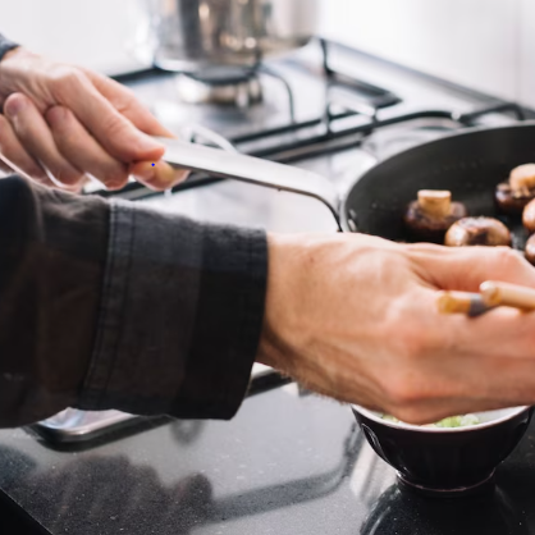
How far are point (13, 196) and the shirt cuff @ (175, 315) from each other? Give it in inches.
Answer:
About 3.6 in.
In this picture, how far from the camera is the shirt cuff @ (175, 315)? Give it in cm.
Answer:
About 77.9 cm.
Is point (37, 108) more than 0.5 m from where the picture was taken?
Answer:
Yes
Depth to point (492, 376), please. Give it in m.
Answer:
Somewhere near 0.777 m.
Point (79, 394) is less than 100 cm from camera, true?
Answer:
Yes
